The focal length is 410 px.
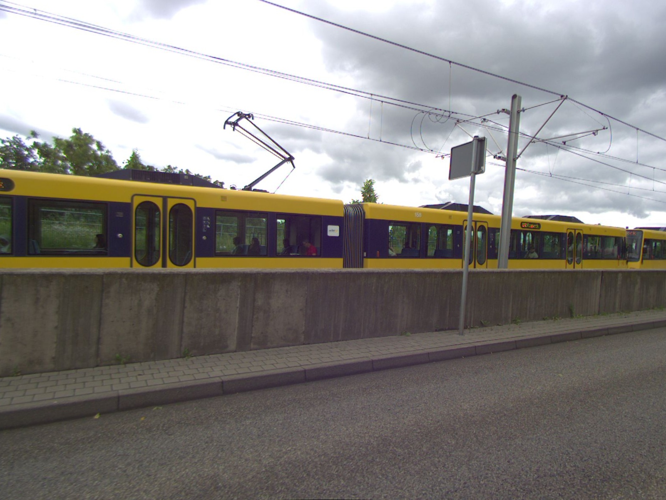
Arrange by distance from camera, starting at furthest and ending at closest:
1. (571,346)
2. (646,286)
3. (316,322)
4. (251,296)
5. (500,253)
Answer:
(500,253) > (646,286) > (571,346) > (316,322) > (251,296)

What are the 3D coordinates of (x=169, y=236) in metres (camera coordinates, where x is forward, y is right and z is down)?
(9.86, -3.94, -0.30)

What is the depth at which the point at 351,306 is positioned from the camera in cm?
635

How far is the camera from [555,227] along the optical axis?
62.2 feet

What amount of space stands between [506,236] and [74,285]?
567 inches

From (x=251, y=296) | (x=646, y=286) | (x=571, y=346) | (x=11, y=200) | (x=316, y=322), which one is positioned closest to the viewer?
(x=251, y=296)

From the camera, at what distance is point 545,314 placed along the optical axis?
895 cm

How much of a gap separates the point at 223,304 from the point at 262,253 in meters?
5.83

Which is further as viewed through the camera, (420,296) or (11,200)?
(11,200)

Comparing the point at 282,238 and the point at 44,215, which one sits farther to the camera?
the point at 282,238

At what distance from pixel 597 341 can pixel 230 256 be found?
8264mm

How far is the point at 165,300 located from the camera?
4955 millimetres

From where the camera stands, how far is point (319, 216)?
14255mm

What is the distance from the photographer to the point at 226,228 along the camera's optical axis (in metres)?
10.7

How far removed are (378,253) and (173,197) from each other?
659cm

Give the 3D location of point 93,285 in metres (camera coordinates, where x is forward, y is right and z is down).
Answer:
(4.56, -2.68, 0.38)

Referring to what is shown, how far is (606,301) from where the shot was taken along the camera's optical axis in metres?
10.3

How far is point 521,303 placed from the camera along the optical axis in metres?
8.53

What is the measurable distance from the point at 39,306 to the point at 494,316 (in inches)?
292

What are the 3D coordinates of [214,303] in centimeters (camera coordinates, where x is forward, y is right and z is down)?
(526, -153, 67)

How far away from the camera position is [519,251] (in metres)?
17.8

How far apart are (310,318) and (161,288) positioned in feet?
6.89
